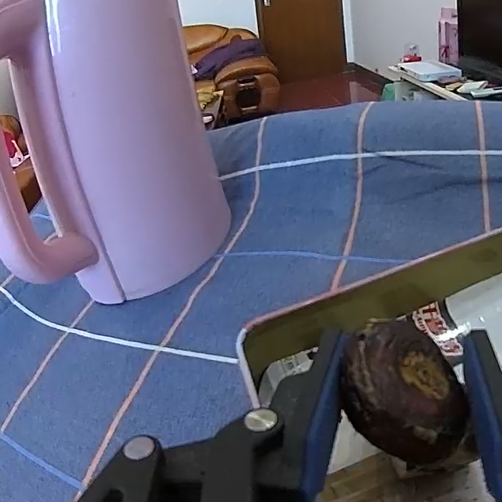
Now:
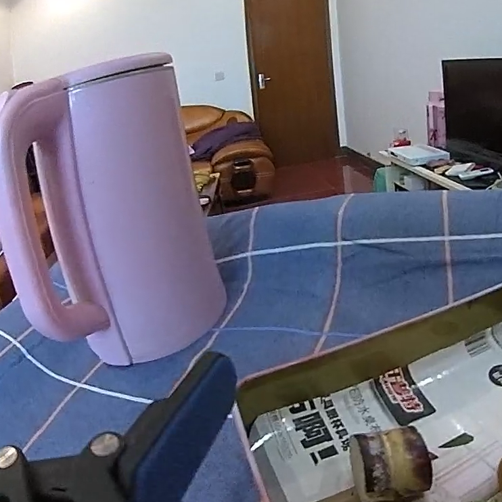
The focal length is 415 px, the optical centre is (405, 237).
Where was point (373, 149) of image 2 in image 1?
[382, 64]
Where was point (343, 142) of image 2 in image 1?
[350, 58]
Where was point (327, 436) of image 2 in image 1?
hidden
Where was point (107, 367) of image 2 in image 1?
[98, 307]
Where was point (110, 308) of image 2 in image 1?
[98, 239]
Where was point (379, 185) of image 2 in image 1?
[388, 101]
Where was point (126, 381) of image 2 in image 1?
[119, 322]
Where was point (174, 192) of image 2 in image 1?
[171, 100]
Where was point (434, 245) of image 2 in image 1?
[468, 160]
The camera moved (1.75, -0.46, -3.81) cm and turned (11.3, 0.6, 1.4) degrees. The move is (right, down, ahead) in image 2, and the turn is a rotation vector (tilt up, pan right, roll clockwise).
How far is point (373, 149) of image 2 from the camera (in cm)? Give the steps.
Match in image 1: (382, 64)
Lens distortion: too large to triangulate
Estimated depth ≈ 361.2 cm
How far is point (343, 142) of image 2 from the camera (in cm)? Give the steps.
Match in image 1: (350, 58)
Lens distortion: too large to triangulate
Estimated depth ≈ 433.2 cm
